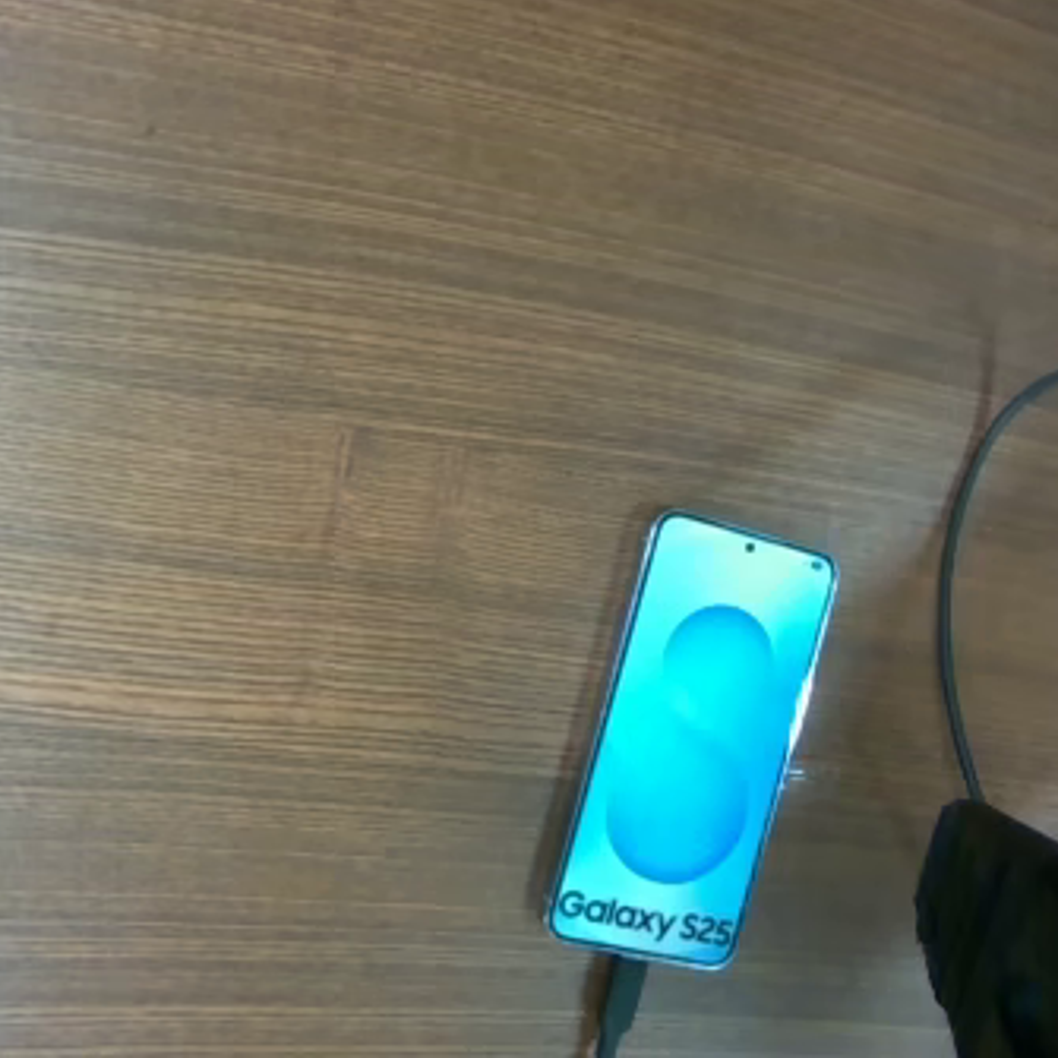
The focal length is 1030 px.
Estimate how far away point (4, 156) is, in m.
0.292
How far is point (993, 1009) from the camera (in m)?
0.085
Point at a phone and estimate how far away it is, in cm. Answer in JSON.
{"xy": [727, 620], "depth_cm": 34.1}
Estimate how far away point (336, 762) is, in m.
0.321
